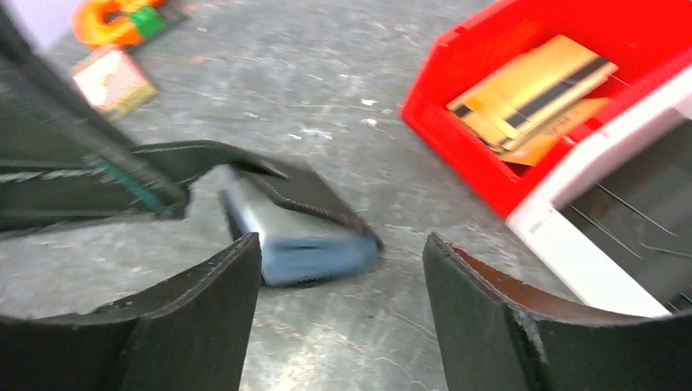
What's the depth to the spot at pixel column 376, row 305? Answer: 25.9 cm
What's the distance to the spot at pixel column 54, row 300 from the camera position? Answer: 32.1 cm
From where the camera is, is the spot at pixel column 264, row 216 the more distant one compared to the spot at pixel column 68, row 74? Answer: no
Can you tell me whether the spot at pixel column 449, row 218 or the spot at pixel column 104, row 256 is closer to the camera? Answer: the spot at pixel column 449, row 218
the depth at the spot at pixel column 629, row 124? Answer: 19.8 cm
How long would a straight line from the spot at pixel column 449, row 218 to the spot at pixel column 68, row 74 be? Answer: 52.3 cm
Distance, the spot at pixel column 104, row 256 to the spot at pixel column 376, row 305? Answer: 25.5 cm
